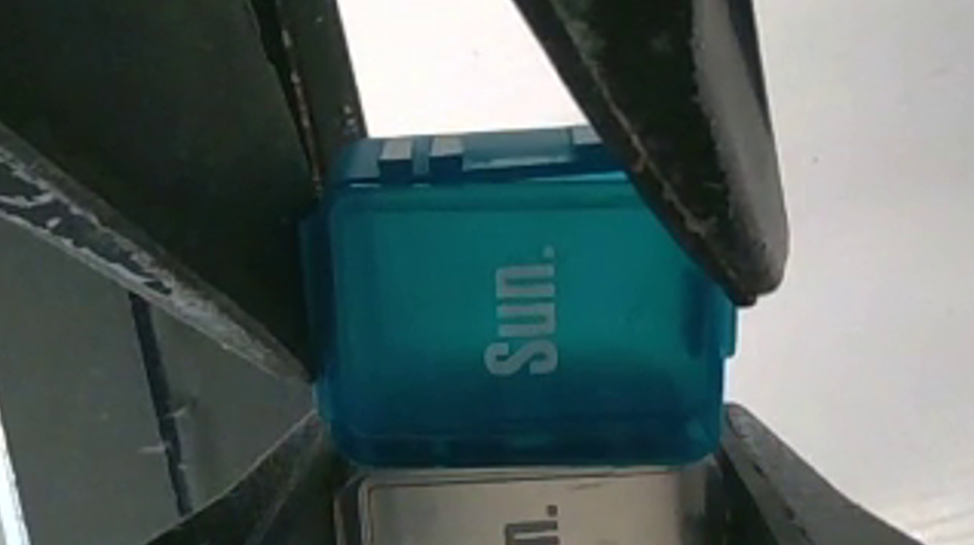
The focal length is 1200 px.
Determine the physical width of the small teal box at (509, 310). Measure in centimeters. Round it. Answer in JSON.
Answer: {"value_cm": 4}
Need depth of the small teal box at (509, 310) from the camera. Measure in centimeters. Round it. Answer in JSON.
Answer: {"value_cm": 12}
